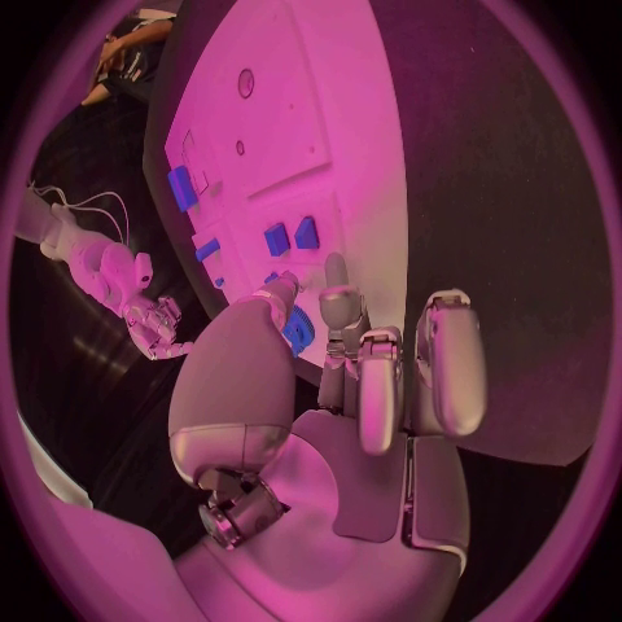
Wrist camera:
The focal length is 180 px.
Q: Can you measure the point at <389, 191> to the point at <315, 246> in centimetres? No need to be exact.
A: Approximately 7 cm
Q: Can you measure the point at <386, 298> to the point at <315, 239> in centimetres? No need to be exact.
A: Approximately 8 cm
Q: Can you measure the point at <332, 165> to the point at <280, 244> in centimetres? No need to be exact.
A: Approximately 8 cm
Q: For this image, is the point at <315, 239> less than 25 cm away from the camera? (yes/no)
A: Yes
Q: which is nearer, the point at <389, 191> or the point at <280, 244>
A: The point at <389, 191>
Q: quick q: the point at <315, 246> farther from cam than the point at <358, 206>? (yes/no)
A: Yes
